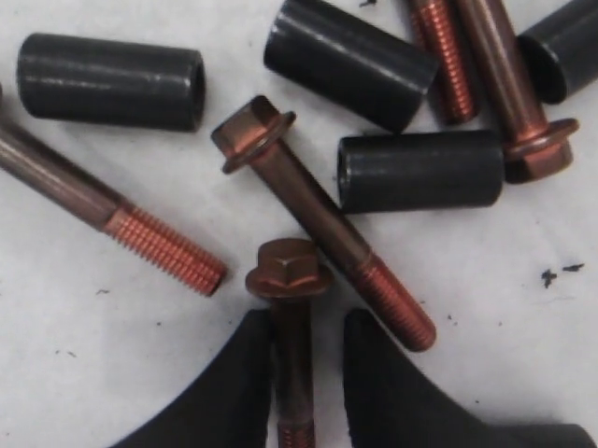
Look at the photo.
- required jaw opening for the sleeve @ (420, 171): 1.8 centimetres
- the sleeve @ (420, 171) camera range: 10.7 centimetres
